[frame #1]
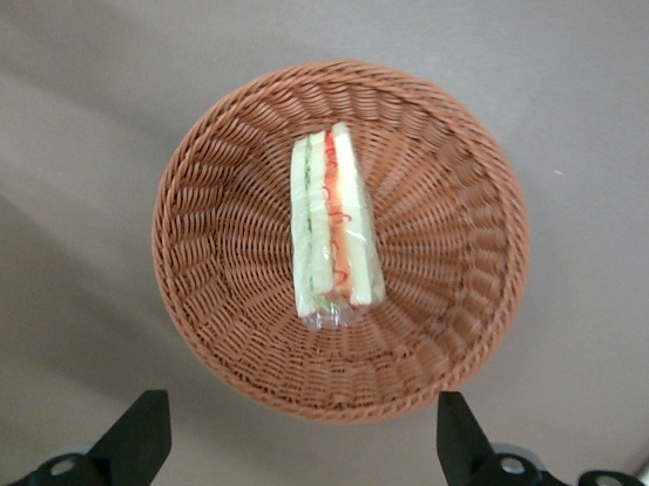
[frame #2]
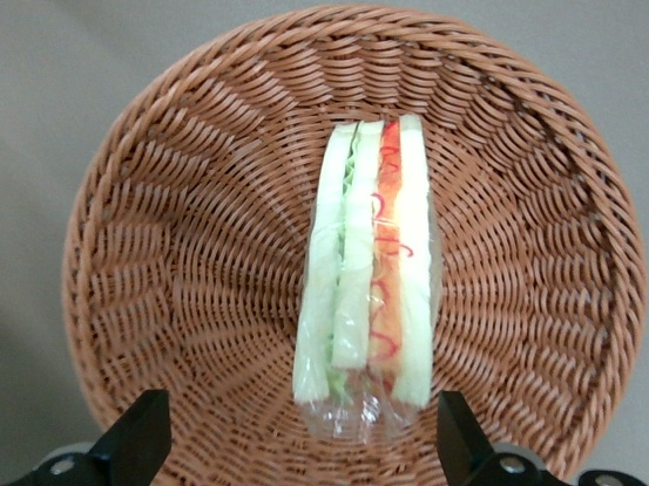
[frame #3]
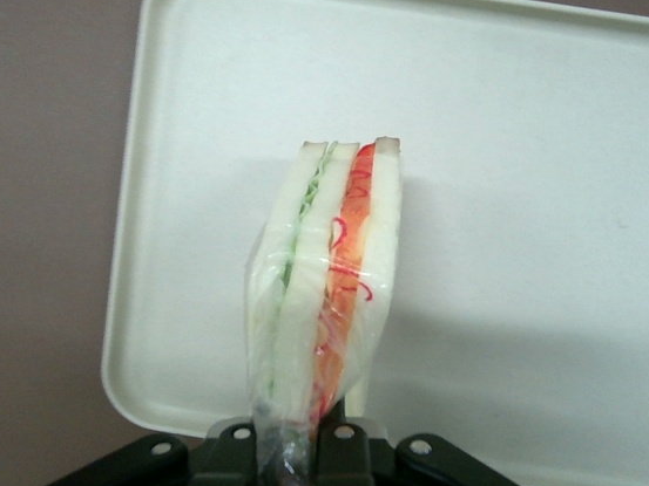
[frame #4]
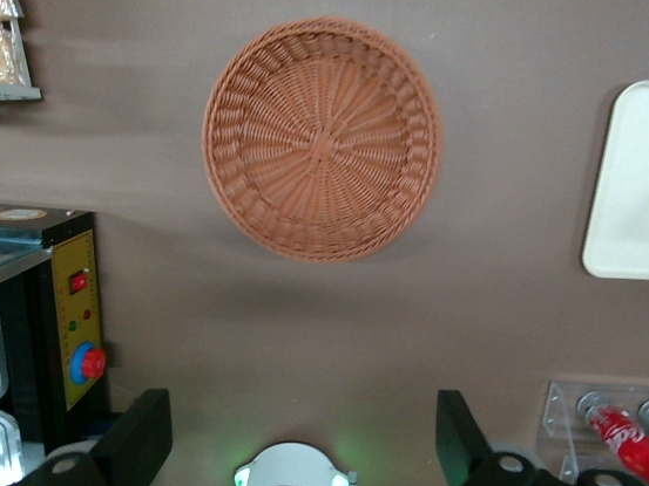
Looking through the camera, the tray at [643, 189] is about sixty-one centimetres away.
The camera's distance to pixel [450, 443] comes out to twelve centimetres.
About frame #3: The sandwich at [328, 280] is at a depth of fourteen centimetres.
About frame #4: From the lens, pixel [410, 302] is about sixty-seven centimetres away.
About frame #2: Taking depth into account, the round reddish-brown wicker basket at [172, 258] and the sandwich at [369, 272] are fourteen centimetres apart.
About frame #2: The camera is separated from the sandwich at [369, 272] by eighteen centimetres.
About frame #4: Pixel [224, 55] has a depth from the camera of fifty-nine centimetres.
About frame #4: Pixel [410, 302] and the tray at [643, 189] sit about thirty-six centimetres from each other.
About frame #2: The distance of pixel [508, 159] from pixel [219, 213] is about seventeen centimetres.
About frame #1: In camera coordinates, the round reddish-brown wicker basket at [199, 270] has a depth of forty centimetres.
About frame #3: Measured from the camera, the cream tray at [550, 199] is twenty-five centimetres away.
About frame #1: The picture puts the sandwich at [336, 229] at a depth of thirty centimetres.
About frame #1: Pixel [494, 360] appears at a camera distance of forty-two centimetres.
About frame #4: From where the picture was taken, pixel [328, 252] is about sixty centimetres away.
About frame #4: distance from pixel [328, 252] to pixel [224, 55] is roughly twenty-eight centimetres
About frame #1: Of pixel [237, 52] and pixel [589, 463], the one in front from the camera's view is pixel [237, 52].
